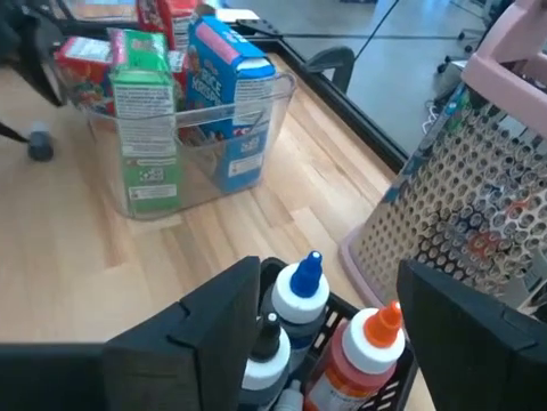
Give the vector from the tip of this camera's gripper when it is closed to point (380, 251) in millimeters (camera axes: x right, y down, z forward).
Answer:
(65, 17, 176)

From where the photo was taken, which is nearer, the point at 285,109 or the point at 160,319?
the point at 160,319

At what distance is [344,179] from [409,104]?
2.306 m

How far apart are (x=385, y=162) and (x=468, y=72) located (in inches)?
9.72

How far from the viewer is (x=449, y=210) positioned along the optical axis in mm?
226

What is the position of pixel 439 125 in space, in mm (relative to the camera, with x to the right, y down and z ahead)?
(103, -50, 221)

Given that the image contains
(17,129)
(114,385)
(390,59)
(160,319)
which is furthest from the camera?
(390,59)

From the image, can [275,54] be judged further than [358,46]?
No

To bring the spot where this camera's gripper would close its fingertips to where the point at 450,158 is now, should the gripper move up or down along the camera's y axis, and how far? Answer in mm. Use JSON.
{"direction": "up", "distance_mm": 48}

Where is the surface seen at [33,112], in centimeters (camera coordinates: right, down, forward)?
(-24.4, -9.5, 39.5)

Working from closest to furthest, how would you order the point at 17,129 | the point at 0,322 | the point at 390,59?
the point at 0,322 → the point at 17,129 → the point at 390,59

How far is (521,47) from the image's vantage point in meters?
0.203

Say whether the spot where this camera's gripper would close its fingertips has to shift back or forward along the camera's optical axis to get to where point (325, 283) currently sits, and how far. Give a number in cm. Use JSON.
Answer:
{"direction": "forward", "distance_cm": 7.7}

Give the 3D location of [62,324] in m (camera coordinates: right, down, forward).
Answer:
(-0.136, 0.077, 0.248)

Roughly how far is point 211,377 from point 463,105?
0.204 meters

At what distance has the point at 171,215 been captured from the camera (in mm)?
329

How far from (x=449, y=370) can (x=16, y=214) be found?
331 millimetres

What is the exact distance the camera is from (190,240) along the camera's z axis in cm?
31.4

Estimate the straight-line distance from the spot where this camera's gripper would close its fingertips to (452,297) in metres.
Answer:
0.038

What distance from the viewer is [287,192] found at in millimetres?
376

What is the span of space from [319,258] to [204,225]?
181 mm

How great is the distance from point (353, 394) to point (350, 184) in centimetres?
25.3

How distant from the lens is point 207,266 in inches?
11.75

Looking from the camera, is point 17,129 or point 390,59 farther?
point 390,59

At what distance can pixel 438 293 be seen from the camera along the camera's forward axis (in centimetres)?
7.9

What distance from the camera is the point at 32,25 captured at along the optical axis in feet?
0.980

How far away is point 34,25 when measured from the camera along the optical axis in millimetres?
300
